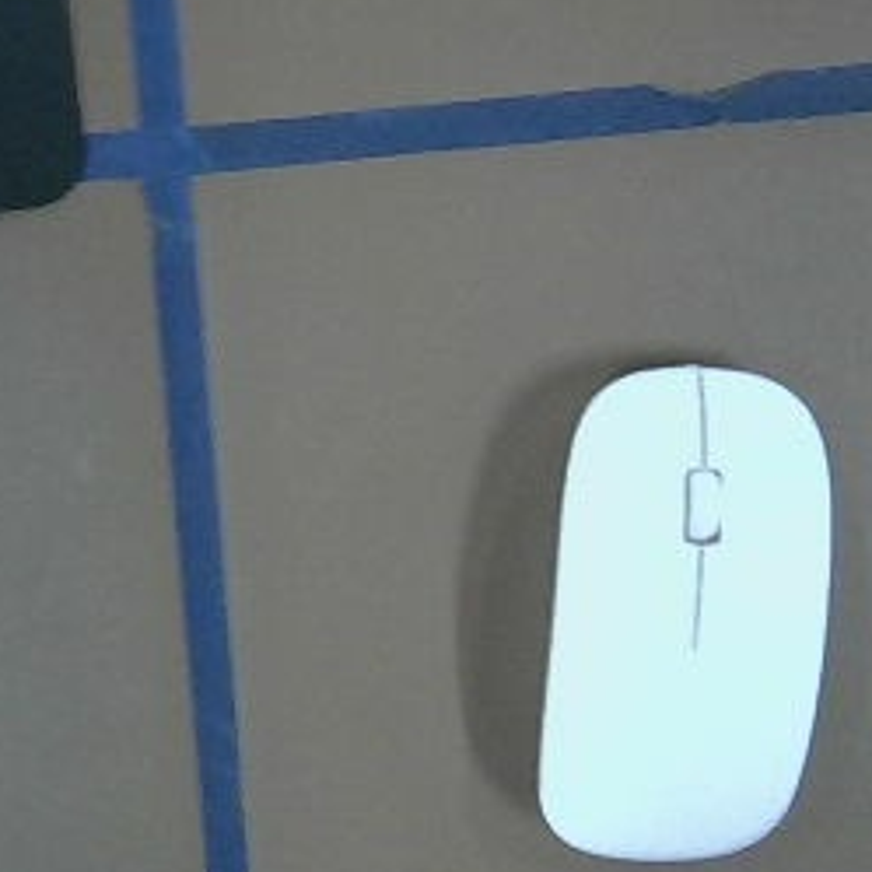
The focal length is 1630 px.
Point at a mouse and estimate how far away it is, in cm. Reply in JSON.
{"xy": [695, 506], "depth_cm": 34.7}
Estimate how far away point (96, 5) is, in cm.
33.5
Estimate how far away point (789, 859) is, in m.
0.382
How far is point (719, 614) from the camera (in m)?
0.353
